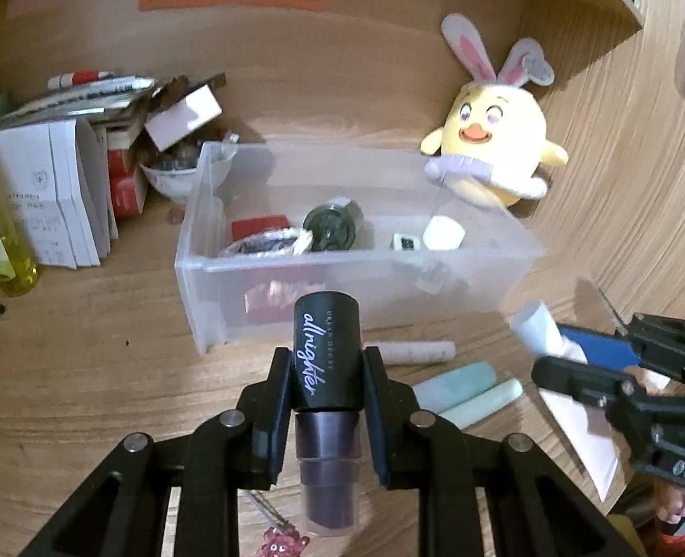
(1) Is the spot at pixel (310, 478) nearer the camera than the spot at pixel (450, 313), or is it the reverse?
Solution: spot at pixel (310, 478)
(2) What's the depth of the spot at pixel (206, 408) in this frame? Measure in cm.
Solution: 16.6
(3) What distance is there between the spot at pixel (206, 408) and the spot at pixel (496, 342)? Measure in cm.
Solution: 22.2
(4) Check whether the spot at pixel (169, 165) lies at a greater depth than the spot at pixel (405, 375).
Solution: yes
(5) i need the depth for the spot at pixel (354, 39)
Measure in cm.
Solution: 31.5
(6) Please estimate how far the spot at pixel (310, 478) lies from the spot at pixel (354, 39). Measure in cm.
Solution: 42.2
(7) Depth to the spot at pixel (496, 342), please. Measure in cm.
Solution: 24.3
